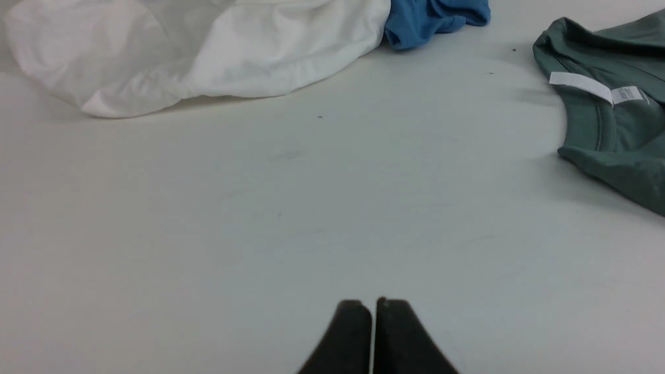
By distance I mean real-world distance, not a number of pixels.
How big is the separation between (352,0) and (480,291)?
0.919 ft

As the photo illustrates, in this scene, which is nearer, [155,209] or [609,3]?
[155,209]

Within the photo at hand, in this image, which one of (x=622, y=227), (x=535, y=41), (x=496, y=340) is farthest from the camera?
(x=535, y=41)

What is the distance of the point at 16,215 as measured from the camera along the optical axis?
35.4 centimetres

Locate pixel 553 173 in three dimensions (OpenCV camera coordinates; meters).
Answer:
(0.141, -0.008, 0.371)

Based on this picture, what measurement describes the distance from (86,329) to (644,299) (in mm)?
276

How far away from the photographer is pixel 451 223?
0.340 metres

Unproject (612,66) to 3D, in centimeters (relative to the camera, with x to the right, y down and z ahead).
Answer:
(22.0, -9.5, 45.8)

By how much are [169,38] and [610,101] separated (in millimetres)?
340

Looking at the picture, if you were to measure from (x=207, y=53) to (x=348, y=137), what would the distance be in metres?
0.118

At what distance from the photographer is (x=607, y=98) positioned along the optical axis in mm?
416

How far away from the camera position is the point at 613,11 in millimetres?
573

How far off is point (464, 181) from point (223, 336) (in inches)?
6.91

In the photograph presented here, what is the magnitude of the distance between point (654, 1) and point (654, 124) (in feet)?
0.883

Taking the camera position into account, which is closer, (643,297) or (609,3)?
(643,297)

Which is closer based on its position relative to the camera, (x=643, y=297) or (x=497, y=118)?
(x=643, y=297)

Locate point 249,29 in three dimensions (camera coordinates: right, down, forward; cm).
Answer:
(-6.2, -11.7, 44.7)

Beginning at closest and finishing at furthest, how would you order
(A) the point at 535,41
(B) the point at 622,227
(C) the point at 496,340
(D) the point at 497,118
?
(C) the point at 496,340
(B) the point at 622,227
(D) the point at 497,118
(A) the point at 535,41

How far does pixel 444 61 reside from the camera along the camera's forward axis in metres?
0.489

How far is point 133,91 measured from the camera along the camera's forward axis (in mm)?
424

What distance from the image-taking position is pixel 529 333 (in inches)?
11.07

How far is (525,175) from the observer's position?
0.371m

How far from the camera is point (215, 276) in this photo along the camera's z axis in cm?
31.4
